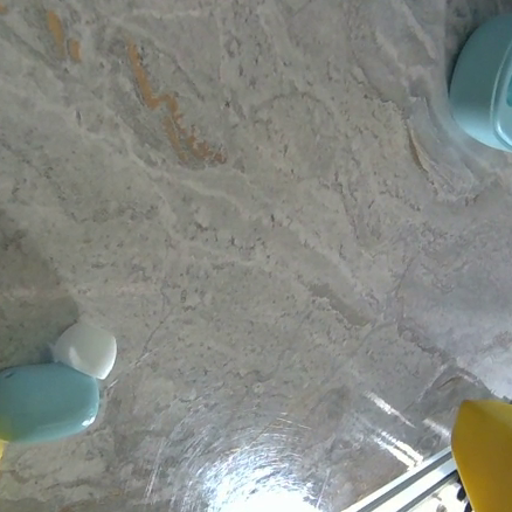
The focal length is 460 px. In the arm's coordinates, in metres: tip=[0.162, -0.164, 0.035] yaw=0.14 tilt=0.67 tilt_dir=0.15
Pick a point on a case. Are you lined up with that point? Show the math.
Case: pixel (510, 70)
Spot straight below the gripper: (149, 359)
Offset right in the image ≈ 0.116 m
Offset up in the image ≈ 0.062 m
Image right, in the arm's axes = (cos(yaw), sin(yaw)) = (cos(0.14), sin(0.14)) = (0.990, 0.140)
Image up, in the arm's axes = (-sin(yaw), cos(yaw)) = (-0.140, 0.990)
Move = offset right * image right + offset up * image up = 0.116 * (0.990, 0.140) + 0.062 * (-0.140, 0.990) = (0.106, 0.078) m
New position = tip + move = (0.162, -0.164) + (0.106, 0.078) = (0.268, -0.086) m
Distance to move = sqrt(0.106^2 + 0.078^2) = 0.132 m
Lined up (within 0.02 m)? 0.132 >= 0.02, so no
